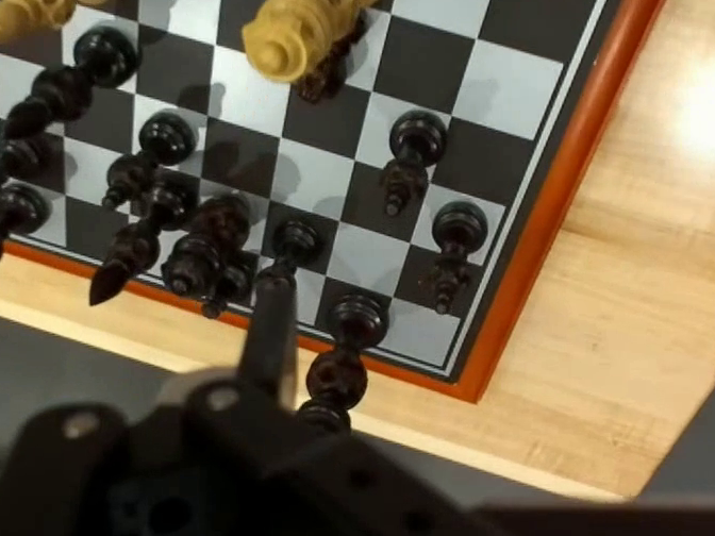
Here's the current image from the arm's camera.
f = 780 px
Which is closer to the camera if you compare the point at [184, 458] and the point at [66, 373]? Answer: point at [184, 458]
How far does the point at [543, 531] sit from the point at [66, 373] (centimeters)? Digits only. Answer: 208.1
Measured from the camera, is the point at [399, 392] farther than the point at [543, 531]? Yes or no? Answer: Yes.
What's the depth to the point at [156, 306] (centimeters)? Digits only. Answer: 51.2
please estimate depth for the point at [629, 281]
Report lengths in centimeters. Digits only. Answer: 42.1
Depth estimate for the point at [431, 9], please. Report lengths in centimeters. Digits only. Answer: 33.6
